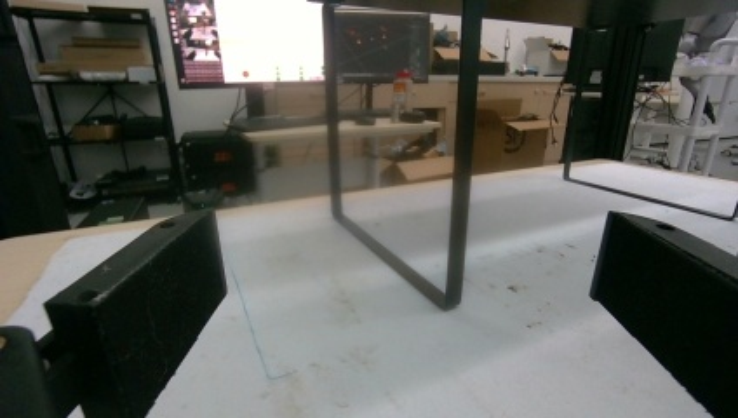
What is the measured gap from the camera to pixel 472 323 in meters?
0.225

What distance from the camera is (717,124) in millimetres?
2349

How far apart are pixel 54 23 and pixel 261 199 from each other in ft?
6.604

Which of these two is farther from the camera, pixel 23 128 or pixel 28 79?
pixel 28 79

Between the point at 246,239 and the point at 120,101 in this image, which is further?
the point at 120,101

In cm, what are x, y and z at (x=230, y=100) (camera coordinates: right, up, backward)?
(-110.7, 87.2, -299.9)

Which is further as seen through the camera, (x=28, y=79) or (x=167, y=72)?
(x=167, y=72)

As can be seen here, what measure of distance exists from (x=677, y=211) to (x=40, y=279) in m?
0.599

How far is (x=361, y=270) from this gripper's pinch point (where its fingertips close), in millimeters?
180

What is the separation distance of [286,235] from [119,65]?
8.929ft

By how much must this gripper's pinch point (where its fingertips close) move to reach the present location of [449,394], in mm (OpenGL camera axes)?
(27, -78, -60)

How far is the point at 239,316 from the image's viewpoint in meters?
0.232

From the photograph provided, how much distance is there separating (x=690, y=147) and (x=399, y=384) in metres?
2.924

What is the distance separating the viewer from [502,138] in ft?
8.854

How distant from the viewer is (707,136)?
2.394 m

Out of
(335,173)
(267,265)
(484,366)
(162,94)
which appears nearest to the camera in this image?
(484,366)

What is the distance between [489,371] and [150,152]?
3.084 meters

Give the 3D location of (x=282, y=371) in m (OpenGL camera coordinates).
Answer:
(-0.043, -0.081, -0.188)

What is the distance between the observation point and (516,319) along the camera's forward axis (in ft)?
0.745

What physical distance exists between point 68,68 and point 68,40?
0.291 m

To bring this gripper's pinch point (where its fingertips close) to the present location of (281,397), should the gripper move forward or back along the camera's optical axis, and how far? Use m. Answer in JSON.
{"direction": "forward", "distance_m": 0.059}

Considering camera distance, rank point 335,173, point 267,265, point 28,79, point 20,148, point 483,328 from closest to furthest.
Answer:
point 483,328 → point 267,265 → point 335,173 → point 20,148 → point 28,79

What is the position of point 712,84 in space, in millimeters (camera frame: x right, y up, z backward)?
(2168, 793, -2375)

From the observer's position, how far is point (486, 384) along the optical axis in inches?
7.05

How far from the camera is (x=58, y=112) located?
2.521 m

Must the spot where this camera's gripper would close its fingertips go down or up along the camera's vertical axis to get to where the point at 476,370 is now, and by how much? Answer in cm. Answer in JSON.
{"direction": "down", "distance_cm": 7.3}

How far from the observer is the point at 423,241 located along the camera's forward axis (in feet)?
1.116
